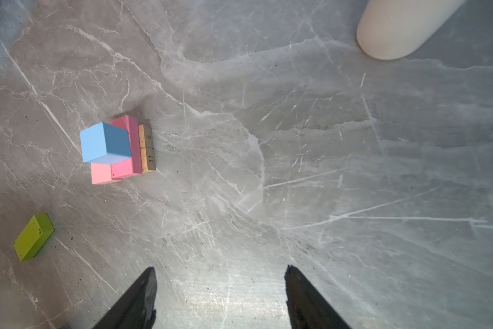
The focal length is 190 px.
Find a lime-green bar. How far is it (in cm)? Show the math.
Pixel: (33, 237)
Opposite edges: (23, 229), (43, 244)
Apparent span = sqrt((43 - 23)^2 + (244 - 229)^2) = 25 px
Actual span ≈ 3.4 cm
Distance from the camera = focal length * actual span / apparent span = 190 * 3.4 / 25 = 25.8 cm
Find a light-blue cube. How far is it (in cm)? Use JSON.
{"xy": [95, 145], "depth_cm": 17.9}
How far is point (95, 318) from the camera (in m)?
0.242
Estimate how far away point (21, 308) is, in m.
0.287
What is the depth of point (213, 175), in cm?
20.4
